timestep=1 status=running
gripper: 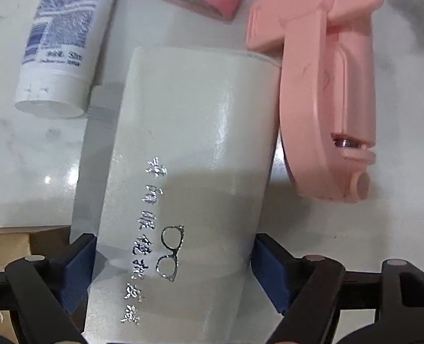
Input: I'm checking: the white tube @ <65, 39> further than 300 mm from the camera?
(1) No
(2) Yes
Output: 1
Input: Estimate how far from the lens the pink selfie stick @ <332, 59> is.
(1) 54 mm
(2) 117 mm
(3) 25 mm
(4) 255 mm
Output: 2
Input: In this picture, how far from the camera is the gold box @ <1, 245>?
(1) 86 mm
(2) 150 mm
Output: 2
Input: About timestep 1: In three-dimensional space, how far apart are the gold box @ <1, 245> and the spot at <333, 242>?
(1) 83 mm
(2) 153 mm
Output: 2
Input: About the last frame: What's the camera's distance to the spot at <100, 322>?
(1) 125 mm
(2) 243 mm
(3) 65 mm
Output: 1
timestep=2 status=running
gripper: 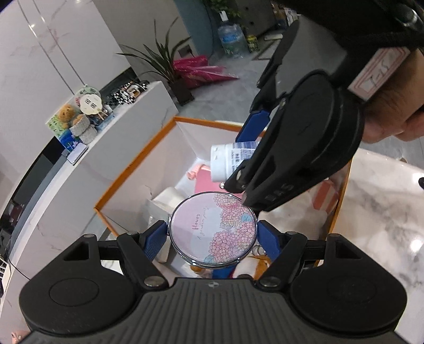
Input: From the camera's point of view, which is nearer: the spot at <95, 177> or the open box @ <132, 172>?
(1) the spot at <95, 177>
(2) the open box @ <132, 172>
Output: 2
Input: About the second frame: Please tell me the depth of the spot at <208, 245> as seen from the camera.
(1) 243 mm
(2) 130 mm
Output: 2
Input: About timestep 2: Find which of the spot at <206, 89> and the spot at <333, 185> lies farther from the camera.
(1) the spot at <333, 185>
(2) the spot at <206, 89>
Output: 2
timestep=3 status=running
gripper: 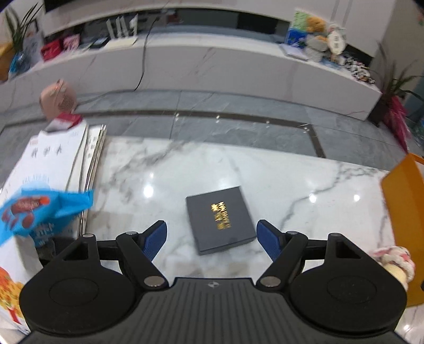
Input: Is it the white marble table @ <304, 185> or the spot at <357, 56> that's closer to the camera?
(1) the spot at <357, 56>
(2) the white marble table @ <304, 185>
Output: 2
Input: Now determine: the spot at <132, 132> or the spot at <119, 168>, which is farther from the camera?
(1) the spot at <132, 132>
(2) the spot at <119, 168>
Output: 1
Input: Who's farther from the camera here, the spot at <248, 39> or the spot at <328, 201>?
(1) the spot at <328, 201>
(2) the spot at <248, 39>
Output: 2
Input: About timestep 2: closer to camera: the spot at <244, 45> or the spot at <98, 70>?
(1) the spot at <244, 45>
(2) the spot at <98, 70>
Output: 2
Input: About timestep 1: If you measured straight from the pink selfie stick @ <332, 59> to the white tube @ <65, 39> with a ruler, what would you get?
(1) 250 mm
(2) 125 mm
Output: 2
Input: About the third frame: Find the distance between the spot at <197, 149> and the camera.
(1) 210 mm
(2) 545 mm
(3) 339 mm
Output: 3
